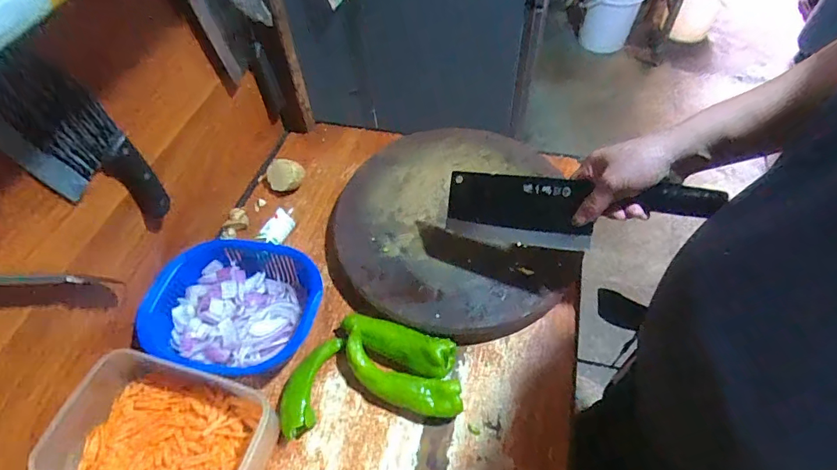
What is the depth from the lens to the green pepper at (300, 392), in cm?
54.3
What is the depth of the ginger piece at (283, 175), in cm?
73.9
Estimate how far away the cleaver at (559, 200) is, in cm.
50.6
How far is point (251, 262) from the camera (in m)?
0.554
